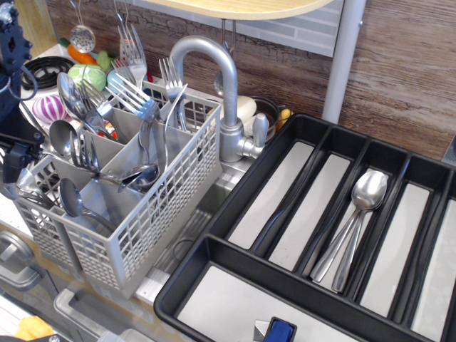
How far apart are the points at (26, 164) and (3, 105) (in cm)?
7.5
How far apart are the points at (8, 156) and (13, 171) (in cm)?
2.0
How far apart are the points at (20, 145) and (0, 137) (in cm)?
2.1
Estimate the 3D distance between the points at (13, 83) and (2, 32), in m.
0.081
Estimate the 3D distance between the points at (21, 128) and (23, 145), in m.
0.015
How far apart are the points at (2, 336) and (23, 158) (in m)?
0.169
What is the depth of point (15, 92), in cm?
36.9
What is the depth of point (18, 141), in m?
0.373
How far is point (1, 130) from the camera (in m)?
0.360
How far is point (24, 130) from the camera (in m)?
0.369
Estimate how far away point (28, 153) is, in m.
0.379
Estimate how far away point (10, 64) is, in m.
0.316
